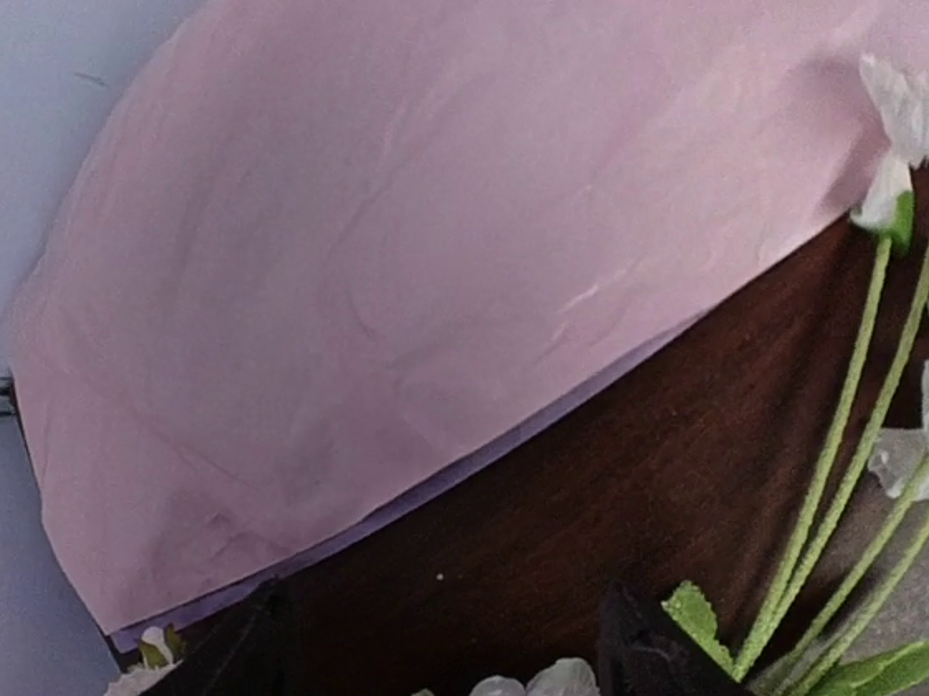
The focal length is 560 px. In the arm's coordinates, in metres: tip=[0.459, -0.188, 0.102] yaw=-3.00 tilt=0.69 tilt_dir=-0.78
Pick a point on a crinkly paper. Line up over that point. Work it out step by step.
Crinkly paper: pixel (428, 242)
Going straight down, the gripper lands at: (566, 515)
Offset right in the image: about -0.048 m
Offset up in the image: about 0.093 m
Image right, in the arm's axes = (cos(yaw), sin(yaw)) = (cos(-3.00), sin(-3.00)) = (-0.990, -0.141)
Image up, in the arm's axes = (-sin(yaw), cos(yaw)) = (0.141, -0.990)
Move = offset right * image right + offset up * image up = -0.048 * (-0.990, -0.141) + 0.093 * (0.141, -0.990) = (0.061, -0.085) m
New position = tip + move = (0.459, -0.188) + (0.061, -0.085) = (0.520, -0.273) m
Length of the move = sqrt(0.061^2 + (-0.085)^2) = 0.105 m
Lined up before moving (within 0.02 m)? 0.105 >= 0.02, so no
